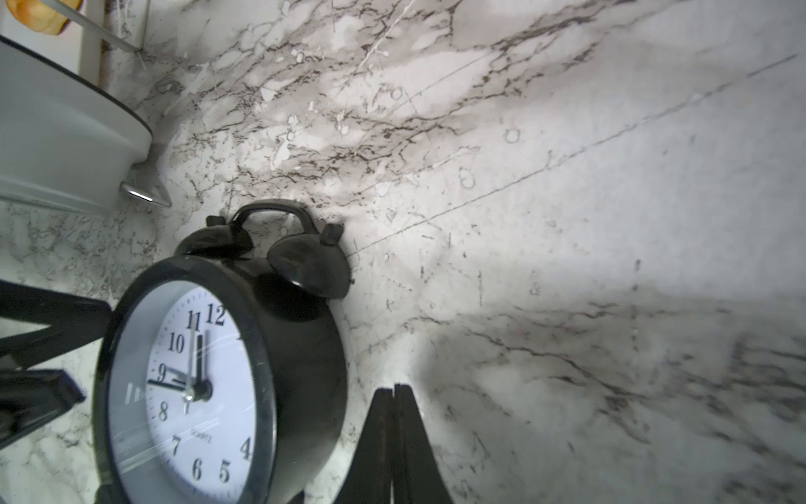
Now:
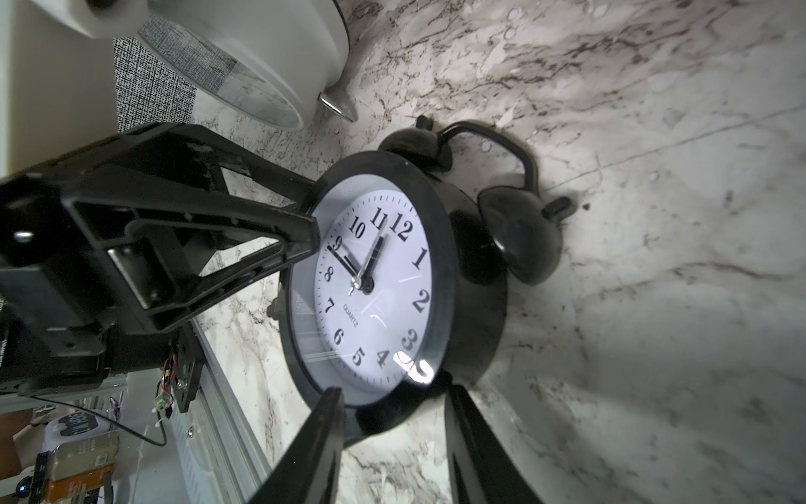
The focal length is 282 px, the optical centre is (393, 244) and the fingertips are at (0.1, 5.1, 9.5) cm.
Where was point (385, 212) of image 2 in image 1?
[197, 311]
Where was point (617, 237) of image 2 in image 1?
[372, 303]
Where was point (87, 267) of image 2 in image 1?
out of view
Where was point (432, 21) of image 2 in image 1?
[230, 112]
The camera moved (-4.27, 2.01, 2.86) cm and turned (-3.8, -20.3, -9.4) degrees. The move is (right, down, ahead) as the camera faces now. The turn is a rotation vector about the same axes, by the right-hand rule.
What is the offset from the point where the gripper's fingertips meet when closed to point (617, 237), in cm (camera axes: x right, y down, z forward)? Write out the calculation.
Match in image 1: (372, 303)
Lens distortion: small
Corrected for the turn = (372, 303) rotated by (3.8, 20.3, 9.4) degrees = (465, 289)
Shift in x = 465 - 617 = -152 px
Pixels from centre = 465 - 393 = 72 px
Depth = (focal length * move right - pixels from centre * move ahead) / shift = (282 * (-4.27) - 72 * 2.86) / (-152) = (-1204.14 - 205.92) / (-152) = -1410.06 / (-152) = 9.3 cm
Right of the camera = (x - centre x) * depth / focal length = (617 - 393) * 9.3 / 282 = 7.4 cm
Down from the camera = (y - centre y) * depth / focal length = (237 - 244) * 9.3 / 282 = -0.2 cm
Offset = (right, down, depth) - fingertips = (7.4, -0.2, 9.3) - (0.1, 5.1, 9.5) = (7.3, -5.3, -0.2) cm
Would closing now pinch that exact spot? no
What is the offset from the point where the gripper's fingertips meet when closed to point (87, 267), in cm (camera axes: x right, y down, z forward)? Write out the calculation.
Match in image 1: out of view, so can't triangulate
Depth ~ 10.7 cm
Right of the camera = (x - centre x) * depth / focal length = (87 - 393) * 10.7 / 282 = -11.6 cm
Down from the camera = (y - centre y) * depth / focal length = (267 - 244) * 10.7 / 282 = 0.9 cm
Offset = (right, down, depth) - fingertips = (-11.6, 0.9, 10.7) - (0.1, 5.1, 9.5) = (-11.7, -4.2, 1.2) cm
Would closing now pinch that exact spot? no
